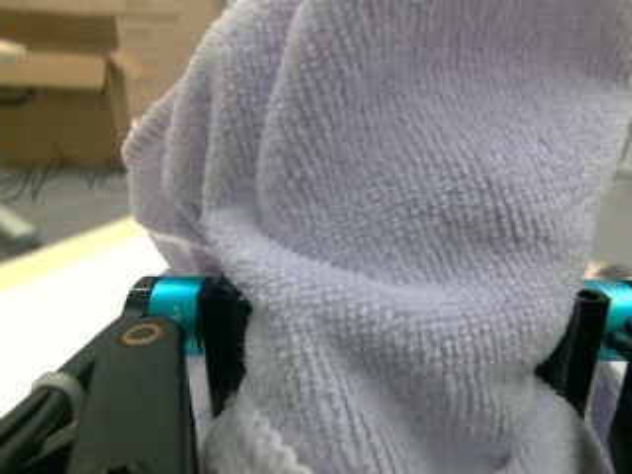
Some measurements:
Pixel (457, 208) appears at a camera distance of 0.06 m.
Looking through the camera, the terry cloth @ (415, 178) is about 0.06 m away.
The depth of pixel (0, 390) is 0.25 m.
The range from the camera to pixel (149, 54) is 2.50 m.
Measured from the camera, pixel (320, 119) is 0.06 m away.
